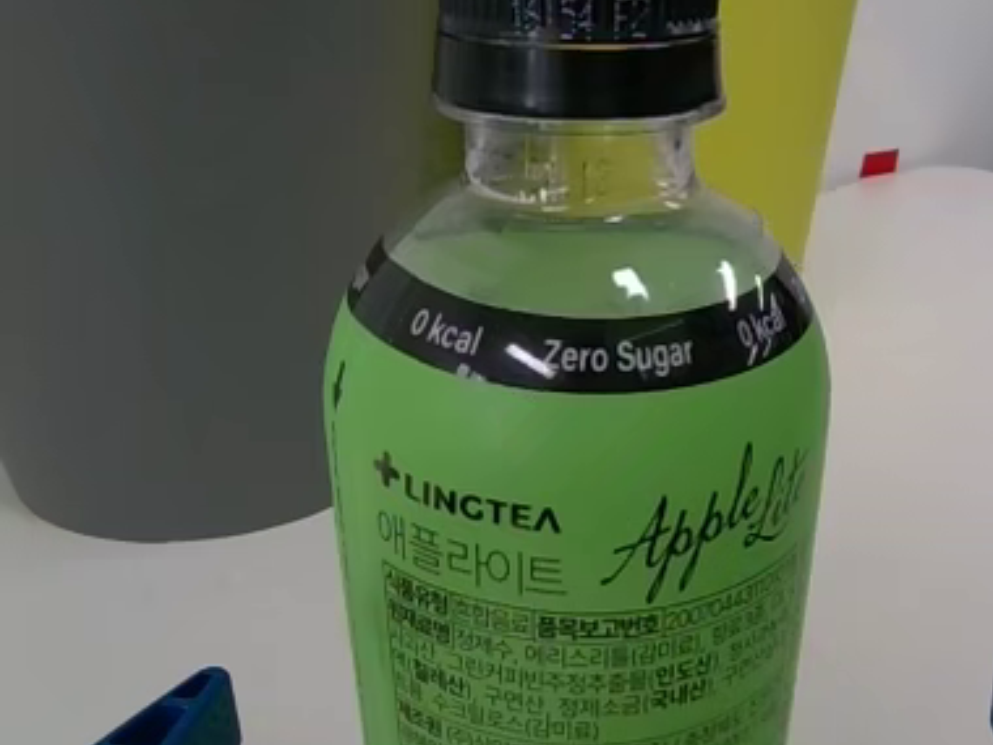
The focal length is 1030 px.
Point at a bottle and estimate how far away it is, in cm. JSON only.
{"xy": [576, 463], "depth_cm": 10.3}
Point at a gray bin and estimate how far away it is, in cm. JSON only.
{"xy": [210, 58], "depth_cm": 27.7}
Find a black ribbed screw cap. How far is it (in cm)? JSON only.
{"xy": [537, 1], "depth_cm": 9.9}
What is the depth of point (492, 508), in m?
0.106
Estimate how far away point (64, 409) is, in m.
0.325
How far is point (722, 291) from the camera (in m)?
0.110
